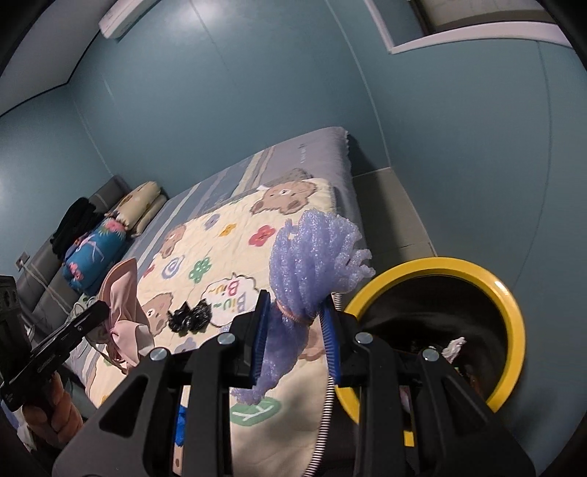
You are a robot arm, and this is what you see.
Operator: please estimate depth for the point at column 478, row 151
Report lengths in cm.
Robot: About 32.6cm.
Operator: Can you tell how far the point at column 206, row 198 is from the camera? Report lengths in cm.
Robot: 136.5cm.
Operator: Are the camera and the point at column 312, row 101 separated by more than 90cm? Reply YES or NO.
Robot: YES
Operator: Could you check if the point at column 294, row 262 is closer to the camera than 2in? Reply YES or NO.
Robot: NO
